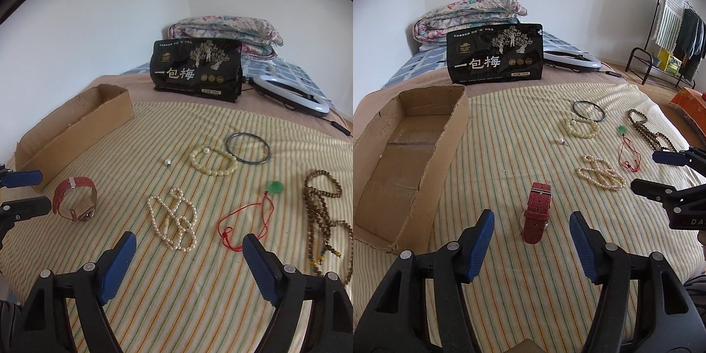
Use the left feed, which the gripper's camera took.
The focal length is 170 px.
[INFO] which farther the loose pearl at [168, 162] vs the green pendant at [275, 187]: The loose pearl.
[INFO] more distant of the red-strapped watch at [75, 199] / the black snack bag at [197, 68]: The black snack bag.
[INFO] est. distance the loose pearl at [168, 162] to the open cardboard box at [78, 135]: 170 millimetres.
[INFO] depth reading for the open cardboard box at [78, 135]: 248 millimetres.
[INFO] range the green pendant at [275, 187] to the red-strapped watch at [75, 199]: 274 millimetres.
